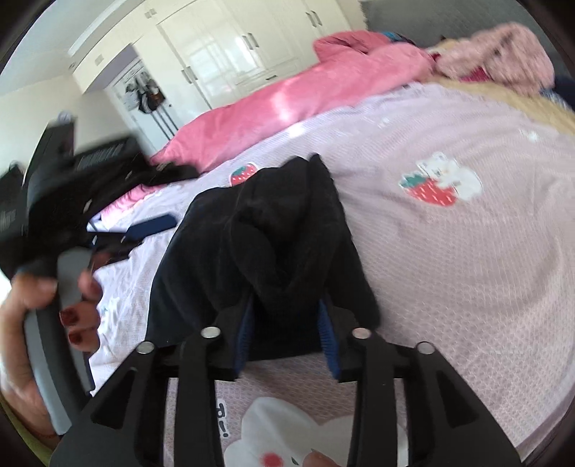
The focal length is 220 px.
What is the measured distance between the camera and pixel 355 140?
312 millimetres

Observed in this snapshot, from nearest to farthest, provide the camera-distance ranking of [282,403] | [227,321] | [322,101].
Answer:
[227,321], [282,403], [322,101]

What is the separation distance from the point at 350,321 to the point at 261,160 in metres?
0.38

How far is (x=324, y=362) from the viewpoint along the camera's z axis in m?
0.13

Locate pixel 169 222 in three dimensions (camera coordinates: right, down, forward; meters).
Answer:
(-0.119, -0.015, 0.205)

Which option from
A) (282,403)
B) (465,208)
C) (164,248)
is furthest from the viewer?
(164,248)

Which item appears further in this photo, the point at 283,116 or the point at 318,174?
the point at 283,116

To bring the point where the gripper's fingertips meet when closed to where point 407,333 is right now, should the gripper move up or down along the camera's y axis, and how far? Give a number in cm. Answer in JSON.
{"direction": "down", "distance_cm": 2.3}

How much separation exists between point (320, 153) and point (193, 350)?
320 mm

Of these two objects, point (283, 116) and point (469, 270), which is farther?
point (283, 116)

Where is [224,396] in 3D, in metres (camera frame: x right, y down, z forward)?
(-0.047, 0.124, 0.133)

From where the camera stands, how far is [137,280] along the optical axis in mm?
336

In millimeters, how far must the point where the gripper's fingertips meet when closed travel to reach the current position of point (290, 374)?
58

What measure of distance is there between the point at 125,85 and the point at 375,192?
12.586 ft

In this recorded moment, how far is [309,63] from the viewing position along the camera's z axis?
1.99 metres

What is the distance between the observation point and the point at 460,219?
14.9 cm

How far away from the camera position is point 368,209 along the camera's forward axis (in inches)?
8.37

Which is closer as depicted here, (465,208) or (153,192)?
(465,208)

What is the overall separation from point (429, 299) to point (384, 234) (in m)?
0.08

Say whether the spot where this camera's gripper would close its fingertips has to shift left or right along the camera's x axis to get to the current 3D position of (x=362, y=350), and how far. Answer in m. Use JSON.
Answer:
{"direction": "right", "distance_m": 0.027}

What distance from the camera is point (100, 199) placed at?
10.6 centimetres

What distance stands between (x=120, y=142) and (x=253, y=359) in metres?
0.17

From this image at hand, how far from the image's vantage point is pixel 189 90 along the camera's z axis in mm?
2005

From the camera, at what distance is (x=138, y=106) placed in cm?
235.2

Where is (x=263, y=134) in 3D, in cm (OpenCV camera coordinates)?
(-5.1, -23.0, 46.0)

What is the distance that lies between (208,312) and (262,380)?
6.3 cm

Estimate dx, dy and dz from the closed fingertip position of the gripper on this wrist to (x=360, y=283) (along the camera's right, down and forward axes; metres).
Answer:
(0.048, -0.006, 0.007)
